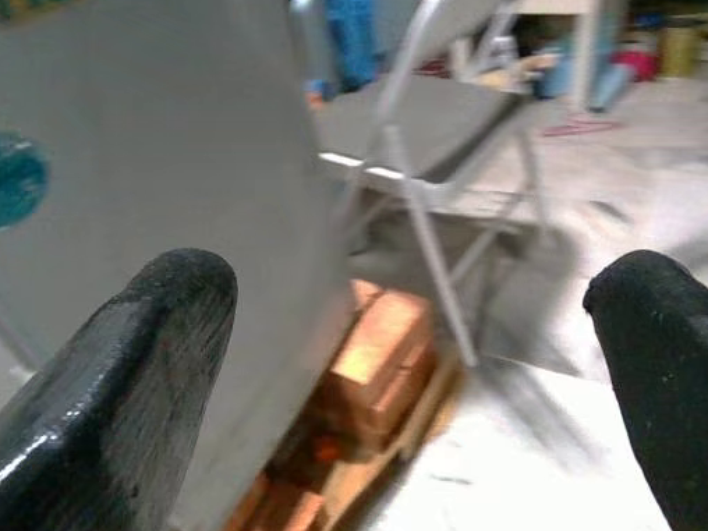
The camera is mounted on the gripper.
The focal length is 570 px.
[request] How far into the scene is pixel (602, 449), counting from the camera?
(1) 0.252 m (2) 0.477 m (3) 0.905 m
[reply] 3
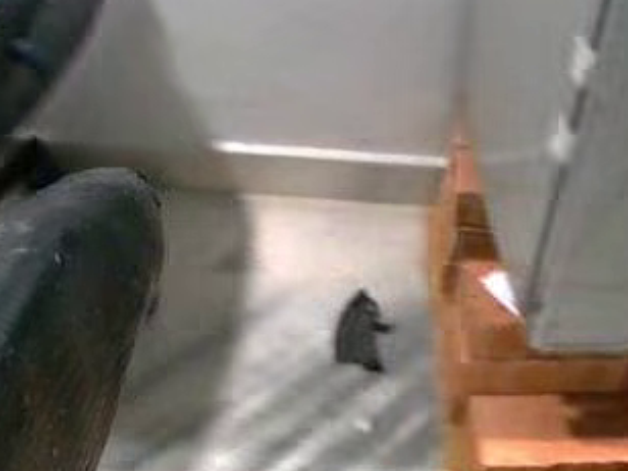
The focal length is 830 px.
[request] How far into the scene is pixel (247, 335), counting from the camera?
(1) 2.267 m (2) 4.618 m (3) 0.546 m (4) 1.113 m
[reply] 4
